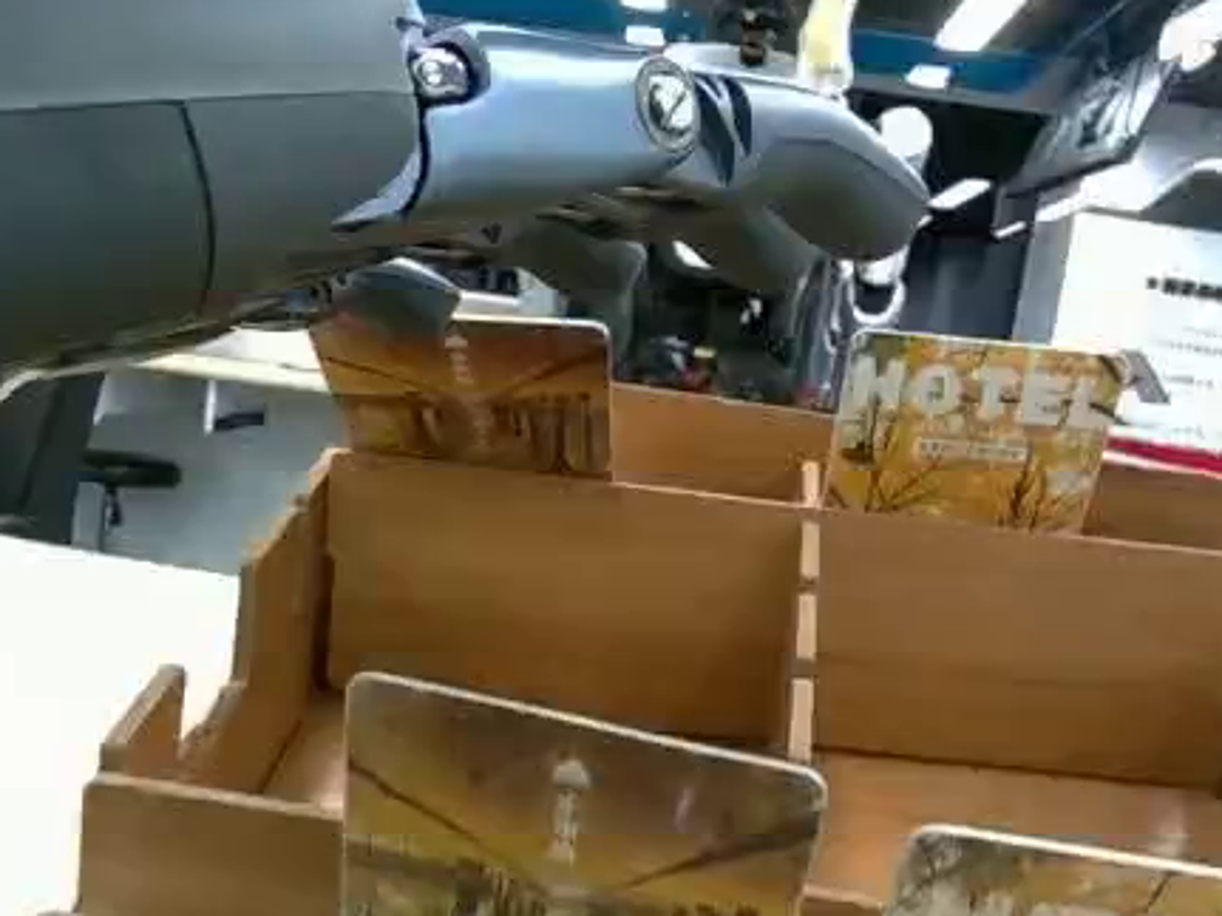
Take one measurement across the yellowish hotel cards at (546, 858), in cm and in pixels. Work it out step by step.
True size ≈ 5.1 cm
Opposite edges: (345, 816), (797, 912)
Size in the image = √((797 - 345)² + (912 - 816)²) = 462 px
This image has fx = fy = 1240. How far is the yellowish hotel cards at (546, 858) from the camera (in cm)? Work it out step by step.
Distance = focal length × true size / size in the image = 1240 × 5.1 / 462 = 13.7 cm
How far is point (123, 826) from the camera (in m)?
0.161
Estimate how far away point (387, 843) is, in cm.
14.0
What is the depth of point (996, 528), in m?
0.232
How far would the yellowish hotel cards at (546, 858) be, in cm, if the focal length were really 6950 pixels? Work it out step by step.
Distance = focal length × true size / size in the image = 6950 × 5.1 / 462 = 76.7 cm
